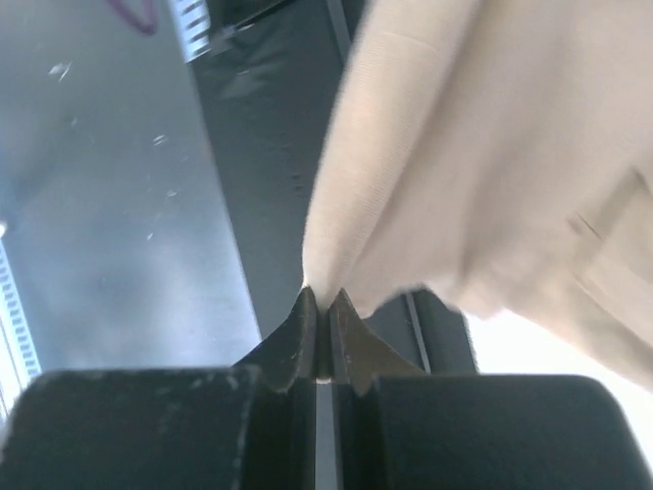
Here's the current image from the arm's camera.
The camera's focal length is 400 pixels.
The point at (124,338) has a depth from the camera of 15.8 inches.
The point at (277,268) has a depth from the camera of 12.5 inches.
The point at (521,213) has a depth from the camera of 9.5 inches.
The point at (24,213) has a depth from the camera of 16.9 inches.
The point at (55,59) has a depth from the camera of 14.7 inches.
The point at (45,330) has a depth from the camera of 17.9 inches.
